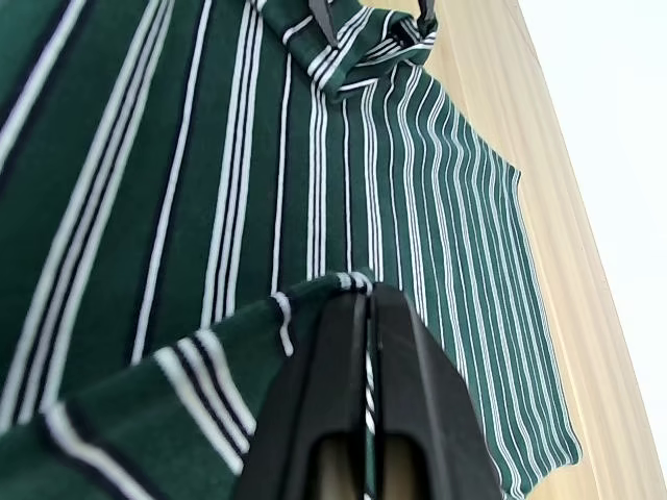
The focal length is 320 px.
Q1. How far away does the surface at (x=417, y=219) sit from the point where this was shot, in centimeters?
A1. around 24.4cm

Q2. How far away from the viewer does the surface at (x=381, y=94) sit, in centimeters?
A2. around 24.6cm

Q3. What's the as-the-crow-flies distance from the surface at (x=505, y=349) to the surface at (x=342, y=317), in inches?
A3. around 10.6in

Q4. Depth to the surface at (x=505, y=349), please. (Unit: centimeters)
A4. around 28.7cm

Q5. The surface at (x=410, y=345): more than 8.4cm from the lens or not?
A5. no

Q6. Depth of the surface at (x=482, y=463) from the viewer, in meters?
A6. around 0.051m

